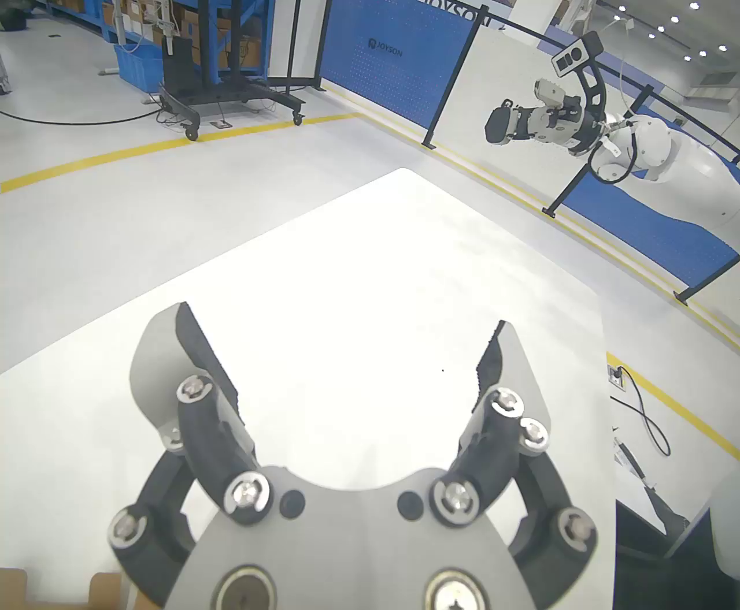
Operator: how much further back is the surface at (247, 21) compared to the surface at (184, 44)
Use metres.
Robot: Something like 0.55 m.
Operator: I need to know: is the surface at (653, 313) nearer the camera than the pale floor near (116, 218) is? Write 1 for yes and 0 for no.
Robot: 0
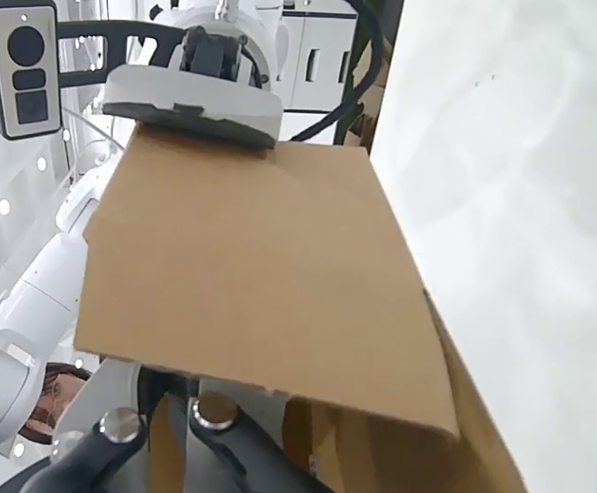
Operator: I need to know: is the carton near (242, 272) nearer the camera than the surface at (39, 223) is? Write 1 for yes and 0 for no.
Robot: 1
